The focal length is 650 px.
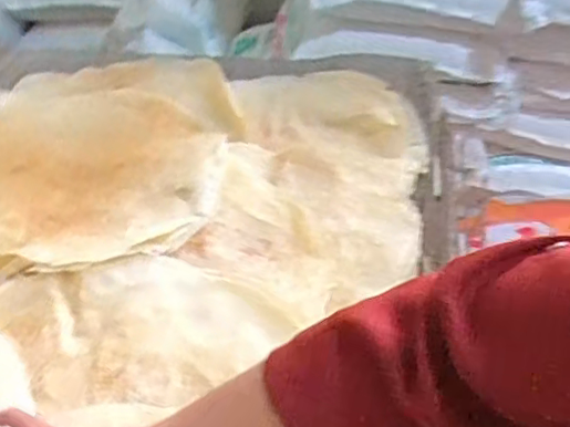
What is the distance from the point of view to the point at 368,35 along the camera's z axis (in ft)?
4.686

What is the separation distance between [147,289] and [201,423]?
24.5 cm

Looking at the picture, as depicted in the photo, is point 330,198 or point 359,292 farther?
point 330,198

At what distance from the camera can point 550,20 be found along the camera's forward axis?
49.56 inches

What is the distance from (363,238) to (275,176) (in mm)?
140

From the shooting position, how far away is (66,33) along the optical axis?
4.689 feet

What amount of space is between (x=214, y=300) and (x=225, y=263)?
0.054m

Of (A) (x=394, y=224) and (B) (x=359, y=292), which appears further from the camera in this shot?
(A) (x=394, y=224)

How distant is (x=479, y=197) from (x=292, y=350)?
4.371ft

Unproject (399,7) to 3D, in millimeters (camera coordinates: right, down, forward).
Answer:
(236, -429, 1366)

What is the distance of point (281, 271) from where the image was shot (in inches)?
25.86

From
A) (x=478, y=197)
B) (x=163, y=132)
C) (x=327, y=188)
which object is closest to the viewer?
(x=327, y=188)

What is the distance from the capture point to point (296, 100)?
90.9 cm

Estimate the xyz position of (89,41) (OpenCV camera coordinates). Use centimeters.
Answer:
(-41.5, -36.5, 136.2)

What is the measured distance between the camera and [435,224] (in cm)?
73.3

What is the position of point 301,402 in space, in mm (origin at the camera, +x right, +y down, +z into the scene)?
(9, 105, 364)

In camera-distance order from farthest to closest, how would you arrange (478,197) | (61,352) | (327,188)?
(478,197) > (327,188) > (61,352)

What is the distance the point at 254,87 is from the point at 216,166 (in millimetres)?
208

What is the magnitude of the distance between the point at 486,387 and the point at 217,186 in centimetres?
45.9

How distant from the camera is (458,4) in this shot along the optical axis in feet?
4.362

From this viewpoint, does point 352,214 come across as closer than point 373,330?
No

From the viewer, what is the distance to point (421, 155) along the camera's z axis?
80.5 centimetres

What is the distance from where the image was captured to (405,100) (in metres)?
0.888
